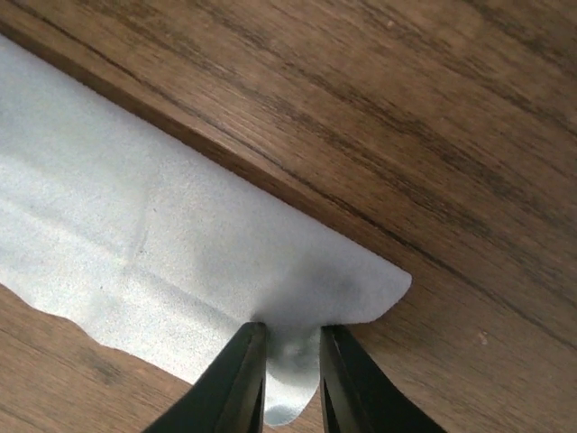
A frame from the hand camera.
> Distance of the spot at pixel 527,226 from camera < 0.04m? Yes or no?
no
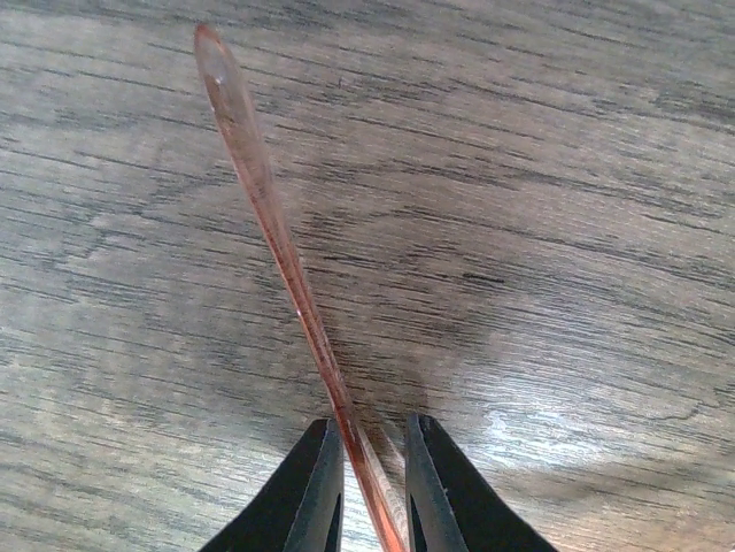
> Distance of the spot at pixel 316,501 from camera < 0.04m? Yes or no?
no
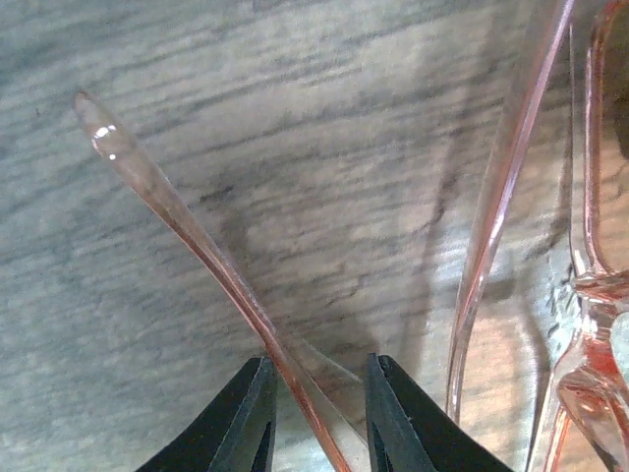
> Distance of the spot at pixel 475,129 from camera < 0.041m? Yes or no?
no
